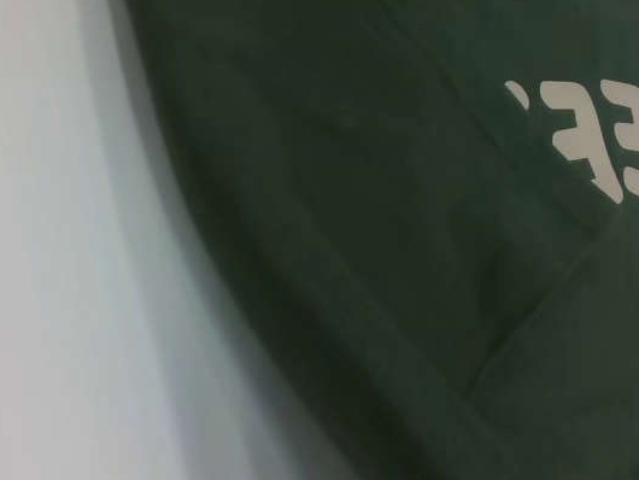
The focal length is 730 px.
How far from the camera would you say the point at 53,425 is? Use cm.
15.8 centimeters.
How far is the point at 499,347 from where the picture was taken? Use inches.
9.0 inches.
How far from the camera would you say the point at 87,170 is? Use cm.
17.8 centimeters.
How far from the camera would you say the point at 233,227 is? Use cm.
19.1 centimeters.
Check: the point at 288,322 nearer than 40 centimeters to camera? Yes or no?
Yes.
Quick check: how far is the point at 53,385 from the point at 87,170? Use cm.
5.2 centimeters.
